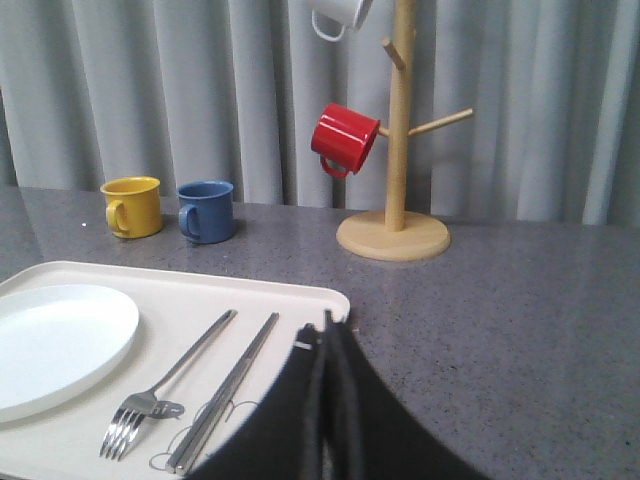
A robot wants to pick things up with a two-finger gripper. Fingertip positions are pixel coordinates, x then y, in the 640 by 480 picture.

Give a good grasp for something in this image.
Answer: [[107, 398], [180, 420]]

